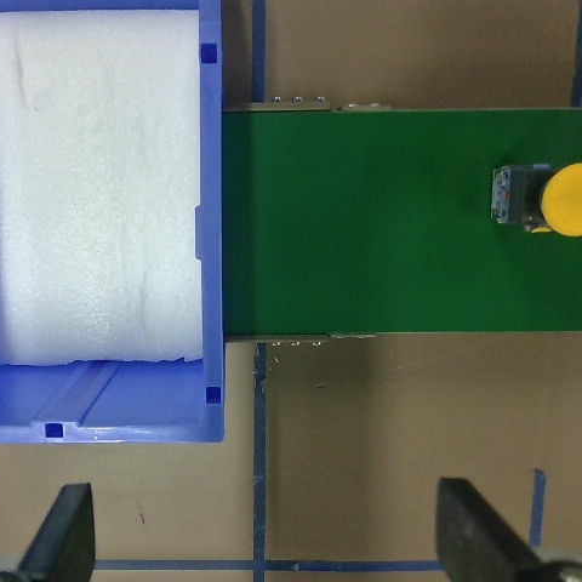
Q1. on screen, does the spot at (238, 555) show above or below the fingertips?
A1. The spot at (238, 555) appears below the fingertips in the picture.

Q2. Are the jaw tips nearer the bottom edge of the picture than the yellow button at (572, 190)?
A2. Yes.

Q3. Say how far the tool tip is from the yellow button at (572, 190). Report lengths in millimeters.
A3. 255 mm away.

